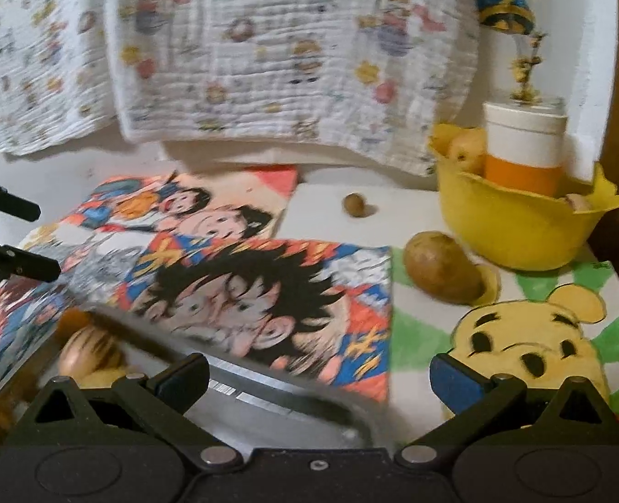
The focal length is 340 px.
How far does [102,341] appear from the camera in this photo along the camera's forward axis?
0.647 feet

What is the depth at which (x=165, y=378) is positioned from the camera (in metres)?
0.09

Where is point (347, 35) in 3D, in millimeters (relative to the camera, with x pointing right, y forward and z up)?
(41, 333, 247)

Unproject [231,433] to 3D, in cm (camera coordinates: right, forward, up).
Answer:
(-4.8, 18.4, -11.0)

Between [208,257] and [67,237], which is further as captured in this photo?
[67,237]

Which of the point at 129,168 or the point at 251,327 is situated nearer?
the point at 251,327

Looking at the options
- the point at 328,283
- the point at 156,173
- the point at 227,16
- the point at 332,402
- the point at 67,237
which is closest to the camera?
the point at 332,402

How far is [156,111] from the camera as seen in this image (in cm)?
39.5

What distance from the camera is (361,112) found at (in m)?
0.38

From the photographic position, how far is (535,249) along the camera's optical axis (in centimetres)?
25.5

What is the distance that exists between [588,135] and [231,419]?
0.50 m

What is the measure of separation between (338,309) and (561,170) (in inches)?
9.82

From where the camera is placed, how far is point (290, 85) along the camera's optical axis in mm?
387

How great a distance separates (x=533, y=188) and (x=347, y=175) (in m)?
0.26

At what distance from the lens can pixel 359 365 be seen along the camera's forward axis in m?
0.22

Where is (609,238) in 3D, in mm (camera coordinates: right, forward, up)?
(343, 280, 22)

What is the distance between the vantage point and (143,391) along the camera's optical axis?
76mm

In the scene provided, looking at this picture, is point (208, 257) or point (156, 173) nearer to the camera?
point (208, 257)

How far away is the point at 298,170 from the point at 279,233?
13.5cm

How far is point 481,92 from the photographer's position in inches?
13.82

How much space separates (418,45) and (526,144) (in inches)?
6.53

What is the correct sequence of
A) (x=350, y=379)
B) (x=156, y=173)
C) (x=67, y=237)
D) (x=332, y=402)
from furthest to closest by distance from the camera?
(x=156, y=173) > (x=67, y=237) > (x=350, y=379) > (x=332, y=402)

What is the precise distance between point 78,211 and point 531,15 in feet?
2.28
